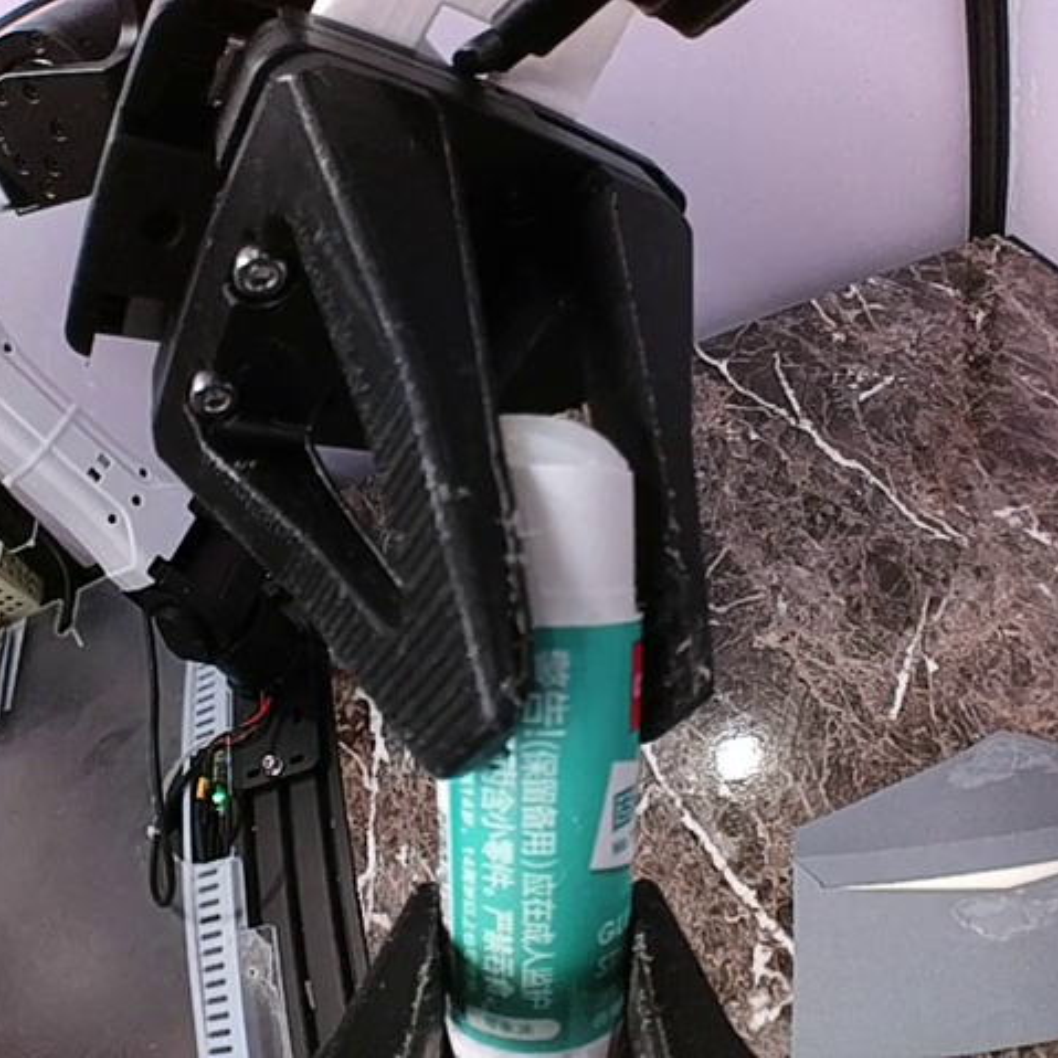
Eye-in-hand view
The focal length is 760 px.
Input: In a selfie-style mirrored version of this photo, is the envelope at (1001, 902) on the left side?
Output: Yes
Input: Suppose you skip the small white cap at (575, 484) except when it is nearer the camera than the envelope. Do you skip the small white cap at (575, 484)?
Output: No
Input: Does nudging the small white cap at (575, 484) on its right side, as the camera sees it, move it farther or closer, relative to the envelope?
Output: Farther
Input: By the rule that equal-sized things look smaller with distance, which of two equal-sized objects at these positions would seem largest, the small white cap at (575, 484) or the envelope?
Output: The small white cap
